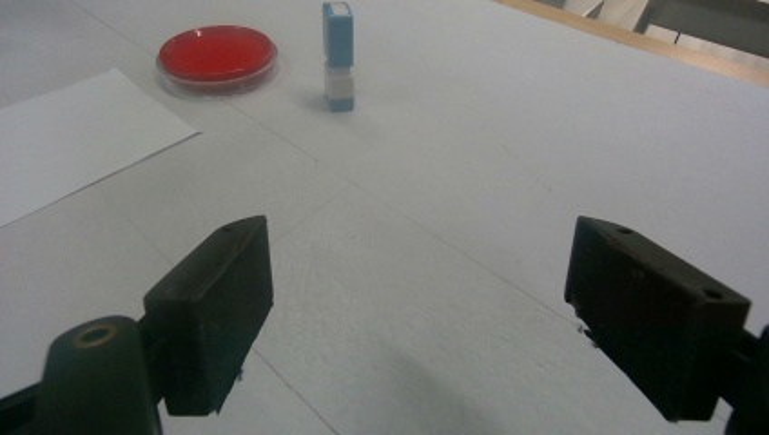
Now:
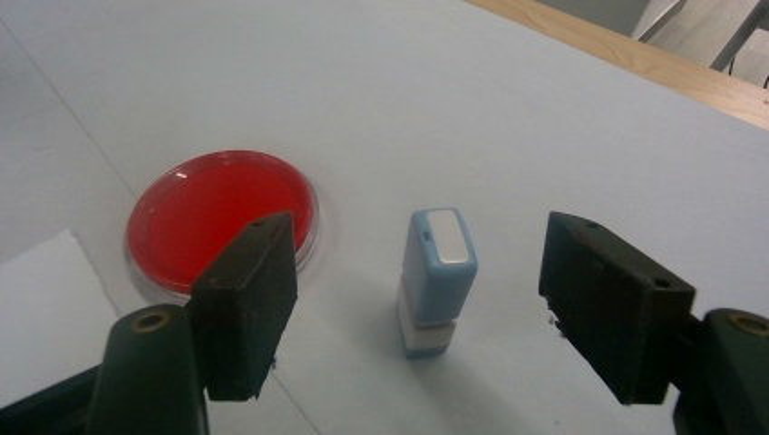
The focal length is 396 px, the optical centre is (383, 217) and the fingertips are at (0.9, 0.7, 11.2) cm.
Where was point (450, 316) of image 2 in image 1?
[347, 61]
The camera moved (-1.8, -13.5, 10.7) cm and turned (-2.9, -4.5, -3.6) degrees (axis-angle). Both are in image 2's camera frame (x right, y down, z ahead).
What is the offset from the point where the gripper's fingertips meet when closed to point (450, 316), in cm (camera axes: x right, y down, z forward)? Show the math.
Same point in image 1: (347, 61)
Lens distortion: small
Without the rotation = (347, 61) rotated by (2.9, 4.5, 3.6) degrees = (388, 37)
Parallax in y = 37 − 316 = -279 px
Pixels from centre = 37 − 217 = -180 px
Depth = (focal length × move down − pixels from centre × move ahead) / parallax = (396 × (-13.5) − (-180) × 10.7) / (-279) = (-5346 − (-1926)) / (-279) = -3420 / (-279) = 12.3 cm
Right of the camera = (x − centre x) × depth / focal length = (450 − 383) × 12.3 / 396 = 2.1 cm
Down from the camera = (y − centre y) × depth / focal length = (316 − 217) × 12.3 / 396 = 3.1 cm
From the fingertips = (right, down, depth) − fingertips = (2.1, 3.1, 12.3) − (0.9, 0.7, 11.2) = (1.2, 2.4, 1.1) cm
Would the fingertips close on that exact spot? no
